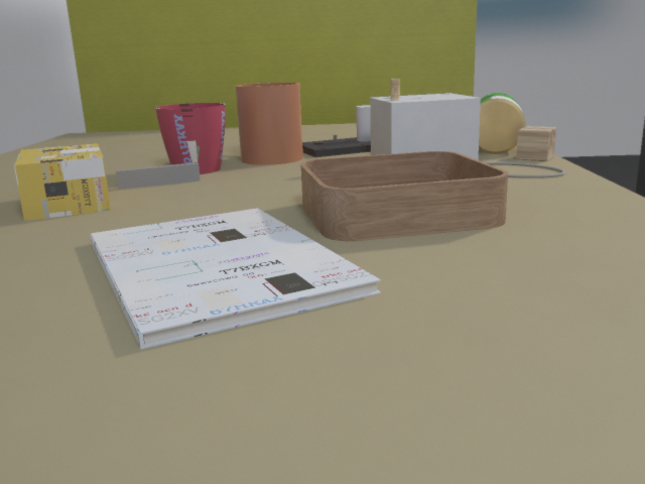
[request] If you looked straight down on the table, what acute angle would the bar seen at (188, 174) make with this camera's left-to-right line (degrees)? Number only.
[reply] 20
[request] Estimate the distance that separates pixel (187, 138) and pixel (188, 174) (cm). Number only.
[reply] 5.2
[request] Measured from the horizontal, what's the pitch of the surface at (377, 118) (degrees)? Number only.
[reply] 90
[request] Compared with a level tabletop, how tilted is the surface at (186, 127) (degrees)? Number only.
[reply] 83
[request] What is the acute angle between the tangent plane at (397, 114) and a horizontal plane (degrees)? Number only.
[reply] 90
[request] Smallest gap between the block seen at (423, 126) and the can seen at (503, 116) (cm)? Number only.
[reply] 1.2
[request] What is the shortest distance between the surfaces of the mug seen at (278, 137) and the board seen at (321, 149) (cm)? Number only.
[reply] 1.3
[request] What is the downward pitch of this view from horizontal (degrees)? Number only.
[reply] 17
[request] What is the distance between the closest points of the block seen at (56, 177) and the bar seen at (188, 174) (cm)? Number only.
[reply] 1.5
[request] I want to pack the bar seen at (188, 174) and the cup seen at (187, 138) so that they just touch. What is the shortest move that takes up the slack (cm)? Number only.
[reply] 2.8
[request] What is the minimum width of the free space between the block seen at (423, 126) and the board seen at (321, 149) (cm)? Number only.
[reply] 3.4
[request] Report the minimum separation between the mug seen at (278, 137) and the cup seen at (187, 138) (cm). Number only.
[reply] 2.7
